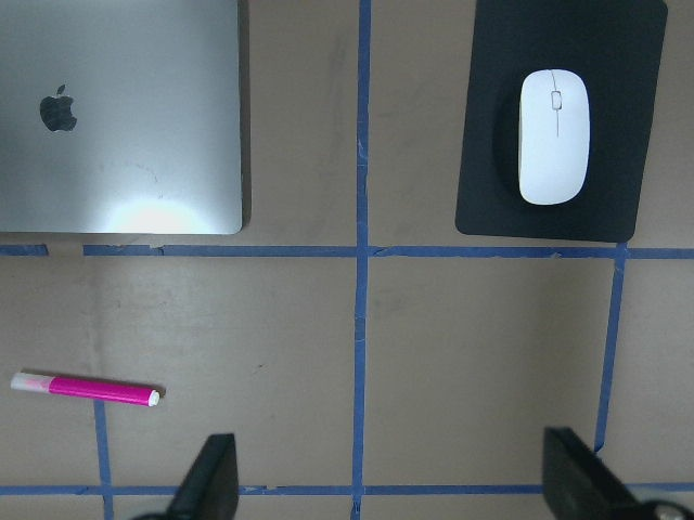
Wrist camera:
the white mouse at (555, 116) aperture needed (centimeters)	6
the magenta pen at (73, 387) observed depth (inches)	18
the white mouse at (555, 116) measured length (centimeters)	11
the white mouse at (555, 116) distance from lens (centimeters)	41
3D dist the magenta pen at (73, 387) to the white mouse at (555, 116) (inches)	19
